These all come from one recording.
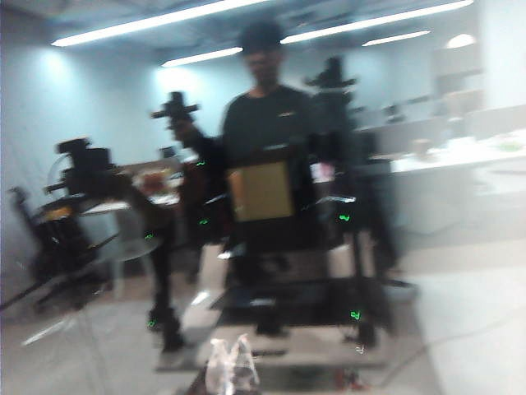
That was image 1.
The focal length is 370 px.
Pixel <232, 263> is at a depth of 63.5 inches.
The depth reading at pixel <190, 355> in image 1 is 46.5 inches.
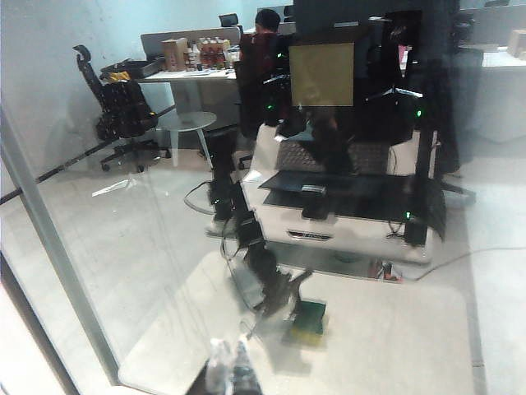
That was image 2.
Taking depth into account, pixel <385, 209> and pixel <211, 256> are 22.7 inches apart.
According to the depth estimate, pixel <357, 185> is 51.7 inches from the camera.
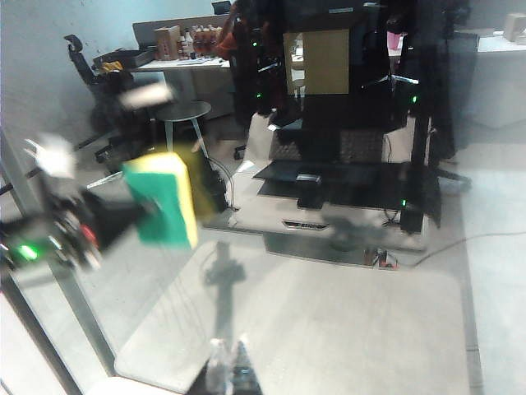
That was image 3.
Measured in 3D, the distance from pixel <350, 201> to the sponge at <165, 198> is 35.1 inches.
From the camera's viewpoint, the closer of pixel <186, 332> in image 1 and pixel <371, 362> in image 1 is pixel <371, 362> in image 1.
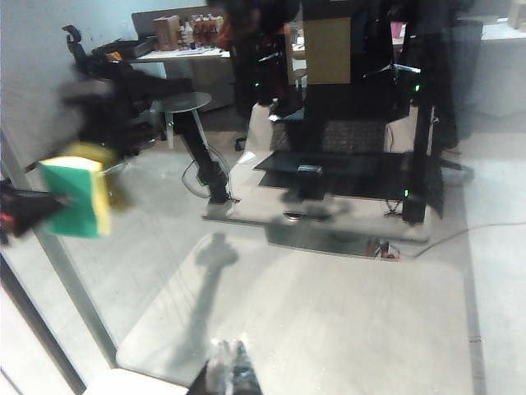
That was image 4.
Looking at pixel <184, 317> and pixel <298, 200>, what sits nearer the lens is pixel <184, 317>.
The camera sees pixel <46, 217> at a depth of 18.7 inches.
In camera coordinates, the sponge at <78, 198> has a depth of 19.5 inches.
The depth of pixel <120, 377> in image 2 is 32.3 inches.
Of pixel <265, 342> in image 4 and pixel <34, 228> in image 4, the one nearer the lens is pixel <34, 228> in image 4.
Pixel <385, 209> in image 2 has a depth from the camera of 47.7 inches.
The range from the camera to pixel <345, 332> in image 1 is 45.6 inches.
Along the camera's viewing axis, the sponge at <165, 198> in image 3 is 17.7 inches out.
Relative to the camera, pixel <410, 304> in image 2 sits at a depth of 36.5 inches.
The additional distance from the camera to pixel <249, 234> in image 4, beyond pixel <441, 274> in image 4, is 8.9 inches.
